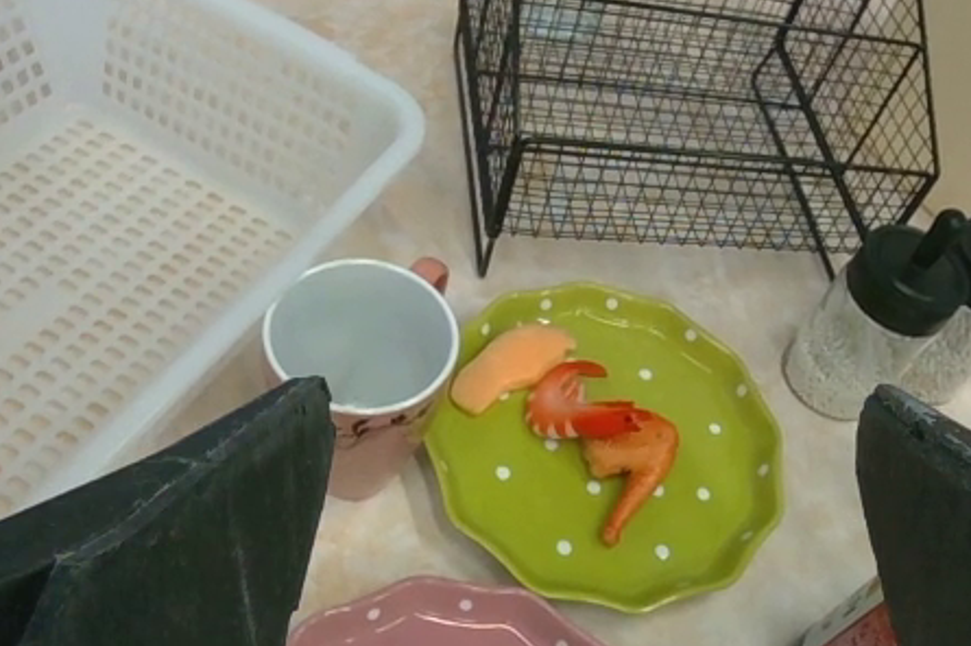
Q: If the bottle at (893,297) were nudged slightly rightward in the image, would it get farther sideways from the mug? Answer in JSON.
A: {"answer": "yes"}
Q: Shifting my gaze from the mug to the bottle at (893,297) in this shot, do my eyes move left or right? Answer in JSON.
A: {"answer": "right"}
